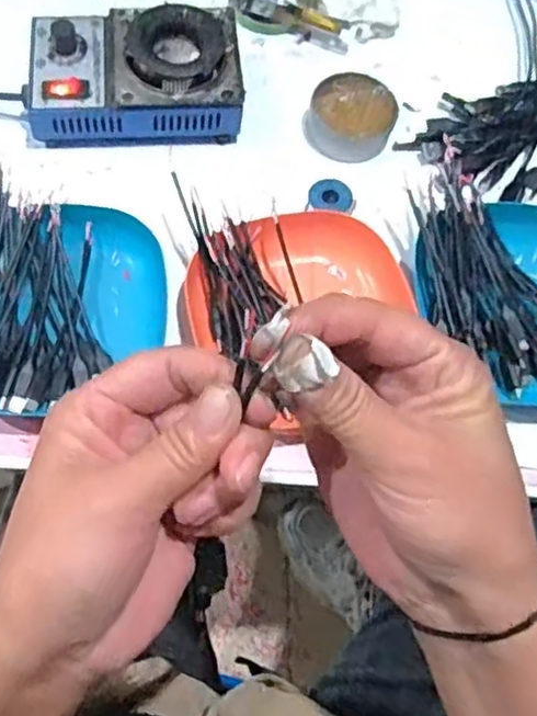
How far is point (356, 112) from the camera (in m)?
0.528
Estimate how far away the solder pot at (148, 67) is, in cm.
52.9
